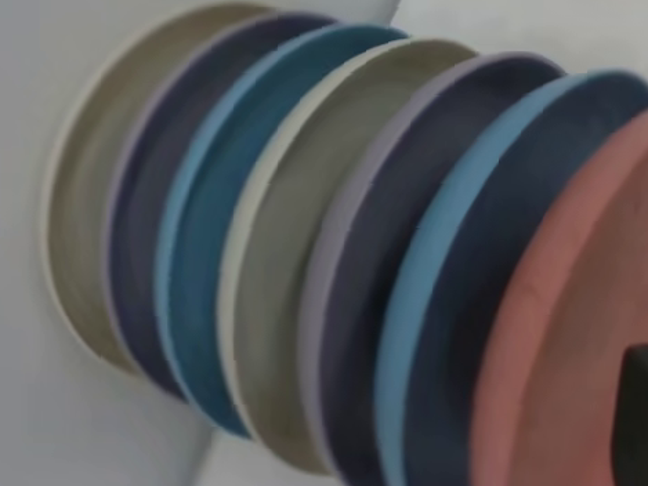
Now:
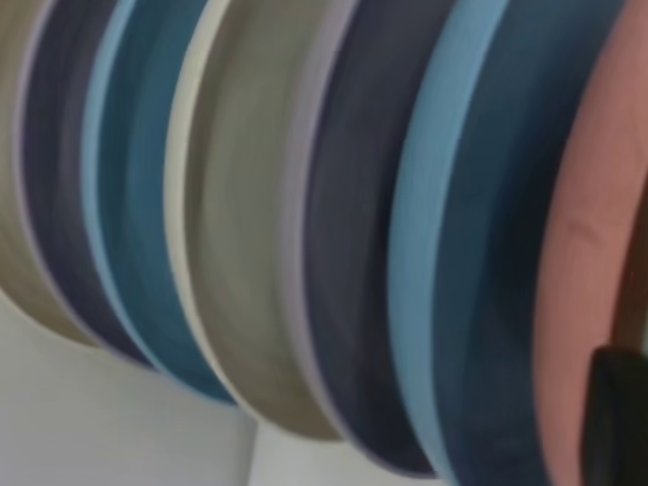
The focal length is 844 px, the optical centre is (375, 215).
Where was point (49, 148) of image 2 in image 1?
[143, 173]
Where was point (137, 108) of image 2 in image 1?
[227, 158]
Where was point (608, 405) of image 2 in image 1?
on the gripper
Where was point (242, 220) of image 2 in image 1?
[282, 253]
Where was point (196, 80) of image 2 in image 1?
[283, 147]
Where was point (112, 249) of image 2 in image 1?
[177, 254]
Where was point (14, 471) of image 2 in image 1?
out of view
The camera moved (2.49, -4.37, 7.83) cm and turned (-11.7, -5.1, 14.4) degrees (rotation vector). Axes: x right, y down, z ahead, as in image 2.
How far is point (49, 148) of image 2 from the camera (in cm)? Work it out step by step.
Same point in image 1: (143, 173)
Lens distortion: small
Without the rotation = (143, 173) rotated by (11.7, 5.1, -14.4) degrees = (192, 51)
Parallax in x = 192 - 49 = 143 px
Pixels from centre = 192 - 375 = -183 px
Depth = (focal length * move right - pixels from centre * move ahead) / parallax = (844 * 2.49 - (-183) * 7.83) / 143 = (2101.56 - (-1432.89)) / 143 = 3534.45 / 143 = 24.7 cm
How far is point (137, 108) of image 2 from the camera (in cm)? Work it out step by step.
Same point in image 1: (227, 158)
Lens distortion: small
Without the rotation = (227, 158) rotated by (11.7, 5.1, -14.4) degrees = (268, 14)
Parallax in x = 268 - 137 = 131 px
Pixels from centre = 268 - 375 = -107 px
Depth = (focal length * move right - pixels from centre * move ahead) / parallax = (844 * 2.49 - (-107) * 7.83) / 131 = (2101.56 - (-837.81)) / 131 = 2939.37 / 131 = 22.4 cm
